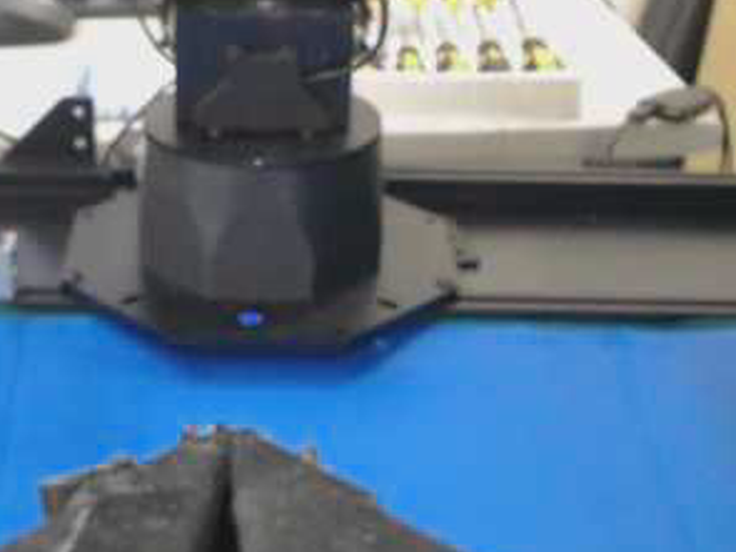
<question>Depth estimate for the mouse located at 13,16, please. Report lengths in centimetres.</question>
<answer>133 centimetres.</answer>
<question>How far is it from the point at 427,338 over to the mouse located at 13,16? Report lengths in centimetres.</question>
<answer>65 centimetres.</answer>
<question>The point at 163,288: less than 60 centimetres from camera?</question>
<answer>No.</answer>
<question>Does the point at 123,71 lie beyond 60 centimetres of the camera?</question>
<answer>Yes.</answer>
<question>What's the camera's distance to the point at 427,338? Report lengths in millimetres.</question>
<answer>812 millimetres.</answer>
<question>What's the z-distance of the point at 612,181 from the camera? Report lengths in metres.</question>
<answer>0.97 metres.</answer>
